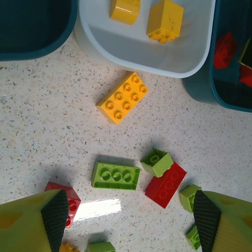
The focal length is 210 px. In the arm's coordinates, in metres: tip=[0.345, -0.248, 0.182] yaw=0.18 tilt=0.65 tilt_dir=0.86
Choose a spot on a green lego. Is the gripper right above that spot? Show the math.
Green lego: at (115, 175)
Going straight down, the gripper lands at: (58, 144)
Gap right in the image ~ 0.071 m
Gap up in the image ~ -0.047 m
Image right, in the arm's axes = (cos(yaw), sin(yaw)) = (cos(0.18), sin(0.18)) = (0.984, 0.179)
Image up, in the arm's axes = (-sin(yaw), cos(yaw)) = (-0.179, 0.984)
Move = gap right * image right + gap up * image up = 0.071 * (0.984, 0.179) + (-0.047) * (-0.179, 0.984) = (0.078, -0.034) m
Target = tip + move = (0.345, -0.248) + (0.078, -0.034) = (0.423, -0.282) m
Length of the move = sqrt(0.078**2 + (-0.034)**2) = 0.085 m
Lined up (within 0.02 m)? 0.085 >= 0.02, so no
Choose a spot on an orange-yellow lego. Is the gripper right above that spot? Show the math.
Orange-yellow lego: at (123, 98)
Going straight down, the gripper lands at: (58, 144)
Gap right in the image ~ 0.075 m
Gap up in the image ~ 0.055 m
Image right, in the arm's axes = (cos(yaw), sin(yaw)) = (cos(0.18), sin(0.18)) = (0.984, 0.179)
Image up, in the arm's axes = (-sin(yaw), cos(yaw)) = (-0.179, 0.984)
Move = gap right * image right + gap up * image up = 0.075 * (0.984, 0.179) + 0.055 * (-0.179, 0.984) = (0.064, 0.068) m
Target = tip + move = (0.345, -0.248) + (0.064, 0.068) = (0.409, -0.180) m
Length of the move = sqrt(0.064**2 + 0.068**2) = 0.093 m
Lined up (within 0.02 m)? 0.093 >= 0.02, so no
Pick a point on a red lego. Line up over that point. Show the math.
Red lego: at (166, 185)
Going straight down, the gripper lands at: (58, 144)
Gap right in the image ~ 0.143 m
Gap up in the image ~ -0.068 m
Image right, in the arm's axes = (cos(yaw), sin(yaw)) = (cos(0.18), sin(0.18)) = (0.984, 0.179)
Image up, in the arm's axes = (-sin(yaw), cos(yaw)) = (-0.179, 0.984)
Move = gap right * image right + gap up * image up = 0.143 * (0.984, 0.179) + (-0.068) * (-0.179, 0.984) = (0.153, -0.041) m
Target = tip + move = (0.345, -0.248) + (0.153, -0.041) = (0.498, -0.289) m
Length of the move = sqrt(0.153**2 + (-0.041)**2) = 0.158 m
Lined up to begin with (within 0.02 m)? 0.158 >= 0.02, so no
